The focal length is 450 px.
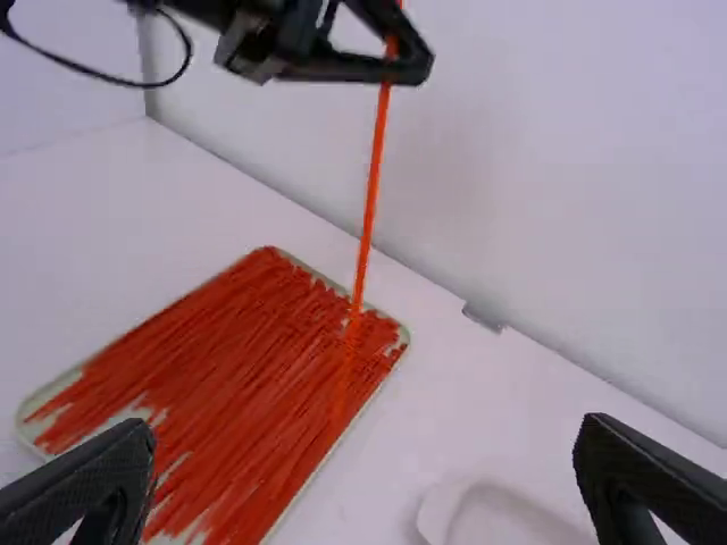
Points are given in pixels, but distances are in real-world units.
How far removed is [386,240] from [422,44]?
1.685 feet

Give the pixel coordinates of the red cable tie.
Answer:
[373, 170]

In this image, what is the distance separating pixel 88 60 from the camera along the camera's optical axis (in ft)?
2.372

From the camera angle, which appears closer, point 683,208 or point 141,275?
point 683,208

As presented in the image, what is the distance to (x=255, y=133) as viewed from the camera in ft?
2.577

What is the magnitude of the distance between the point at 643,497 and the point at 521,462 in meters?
0.486

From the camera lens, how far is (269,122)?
758 millimetres

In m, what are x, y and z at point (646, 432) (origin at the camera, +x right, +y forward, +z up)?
(0.373, 0.584, -0.204)

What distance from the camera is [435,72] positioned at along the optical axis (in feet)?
1.898

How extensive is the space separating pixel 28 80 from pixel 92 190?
0.612 ft

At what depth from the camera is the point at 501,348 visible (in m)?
0.637

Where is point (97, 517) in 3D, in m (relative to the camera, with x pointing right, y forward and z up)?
(-0.049, 0.081, -0.044)

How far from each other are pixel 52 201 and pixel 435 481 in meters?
0.636

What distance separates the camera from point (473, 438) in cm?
51.5

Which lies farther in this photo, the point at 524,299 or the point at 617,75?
the point at 524,299

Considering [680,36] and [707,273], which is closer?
[680,36]

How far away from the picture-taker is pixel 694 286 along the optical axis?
0.536 m

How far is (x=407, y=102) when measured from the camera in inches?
24.32
